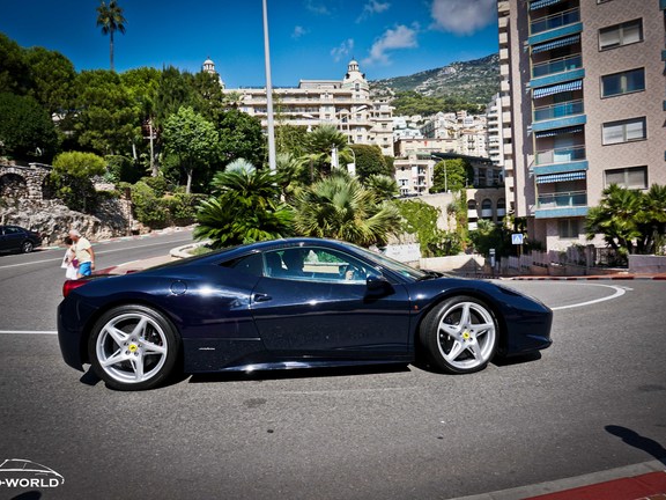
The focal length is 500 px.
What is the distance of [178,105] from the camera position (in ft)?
175

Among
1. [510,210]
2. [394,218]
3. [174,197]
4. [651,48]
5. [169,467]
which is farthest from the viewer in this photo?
[510,210]

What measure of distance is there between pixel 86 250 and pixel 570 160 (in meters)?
34.6

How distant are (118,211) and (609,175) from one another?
3539 cm

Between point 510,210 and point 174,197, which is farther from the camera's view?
point 510,210

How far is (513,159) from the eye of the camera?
39916mm

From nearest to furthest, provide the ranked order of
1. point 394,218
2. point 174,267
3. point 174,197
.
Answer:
point 174,267, point 394,218, point 174,197

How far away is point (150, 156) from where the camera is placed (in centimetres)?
5327

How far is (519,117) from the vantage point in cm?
3979

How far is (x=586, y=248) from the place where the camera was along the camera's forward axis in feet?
102

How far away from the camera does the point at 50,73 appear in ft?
147

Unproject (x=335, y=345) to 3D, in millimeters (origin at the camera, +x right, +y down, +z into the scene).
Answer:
(24, 794, 4129)

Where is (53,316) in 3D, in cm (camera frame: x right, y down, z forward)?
(-455, 108, 806)

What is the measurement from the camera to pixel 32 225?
29468 millimetres

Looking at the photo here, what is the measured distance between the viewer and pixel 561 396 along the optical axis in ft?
12.2

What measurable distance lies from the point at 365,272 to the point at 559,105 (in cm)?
3668

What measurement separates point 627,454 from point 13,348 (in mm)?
5993

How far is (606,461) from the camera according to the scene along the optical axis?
107 inches

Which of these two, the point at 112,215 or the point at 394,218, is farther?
the point at 112,215

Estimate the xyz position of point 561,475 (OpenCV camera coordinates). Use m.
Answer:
(1.19, 1.17, 2.60)

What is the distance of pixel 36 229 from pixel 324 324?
31064 millimetres

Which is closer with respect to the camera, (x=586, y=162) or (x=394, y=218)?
(x=394, y=218)

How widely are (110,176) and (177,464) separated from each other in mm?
46133
